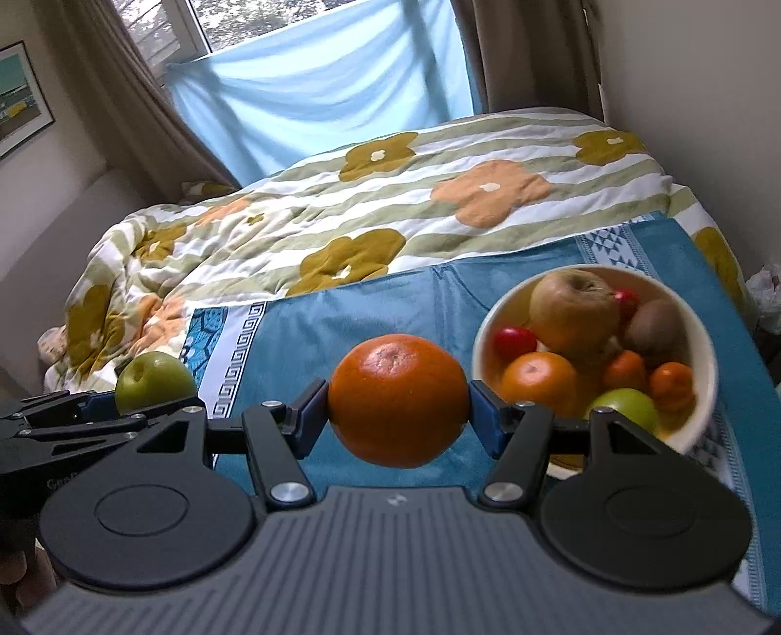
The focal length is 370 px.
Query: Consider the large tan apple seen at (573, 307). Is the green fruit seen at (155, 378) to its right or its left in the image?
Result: left
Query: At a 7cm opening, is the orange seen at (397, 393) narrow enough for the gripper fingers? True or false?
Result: true
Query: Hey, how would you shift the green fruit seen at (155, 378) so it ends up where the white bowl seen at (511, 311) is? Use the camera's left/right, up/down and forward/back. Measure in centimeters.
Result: right: 22.7cm; up: 3.2cm; forward: 14.1cm
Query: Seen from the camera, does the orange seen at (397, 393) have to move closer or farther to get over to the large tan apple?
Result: farther
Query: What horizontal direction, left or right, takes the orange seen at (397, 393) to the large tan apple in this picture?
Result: right
